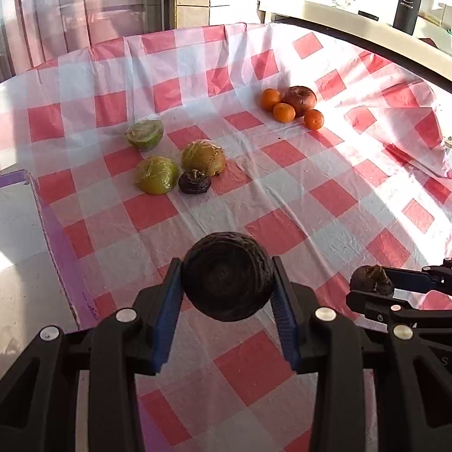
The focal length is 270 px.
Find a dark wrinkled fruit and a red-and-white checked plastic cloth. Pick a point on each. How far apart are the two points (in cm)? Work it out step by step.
Dark wrinkled fruit: pixel (227, 273), depth ≈ 10.4 cm
Red-and-white checked plastic cloth: pixel (363, 190), depth ≈ 37.6 cm
Gap in the image plane ≈ 21.7 cm
Depth gap = 37.6 - 10.4 = 27.2 cm
Distance = √(gap in the image plane² + depth gap²) = √(21.7² + 27.2²) = 34.8 cm
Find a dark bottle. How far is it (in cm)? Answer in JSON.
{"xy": [408, 15], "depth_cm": 45.4}
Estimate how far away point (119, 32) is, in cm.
55.2
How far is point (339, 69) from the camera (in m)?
0.455
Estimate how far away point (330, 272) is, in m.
0.279
